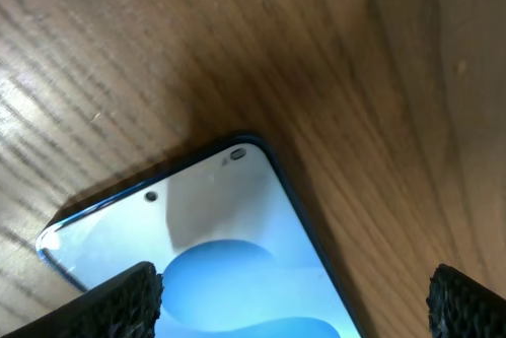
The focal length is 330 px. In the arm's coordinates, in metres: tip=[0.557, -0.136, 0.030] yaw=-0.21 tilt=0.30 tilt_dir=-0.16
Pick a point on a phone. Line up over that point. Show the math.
Phone: pixel (210, 221)
Spot straight below the gripper: (272, 228)
Offset right in the image ~ -0.021 m
Offset up in the image ~ 0.006 m
Image right, in the arm's axes = (cos(yaw), sin(yaw)) = (cos(-0.21), sin(-0.21)) = (0.978, -0.208)
Image up, in the arm's axes = (-sin(yaw), cos(yaw)) = (0.208, 0.978)
Move = offset right * image right + offset up * image up = -0.021 * (0.978, -0.208) + 0.006 * (0.208, 0.978) = (-0.019, 0.010) m
New position = tip + move = (0.557, -0.136) + (-0.019, 0.010) = (0.538, -0.126) m
Length of the move = sqrt((-0.019)**2 + 0.010**2) = 0.021 m
Lined up before the move (within 0.02 m)? 0.021 >= 0.02, so no
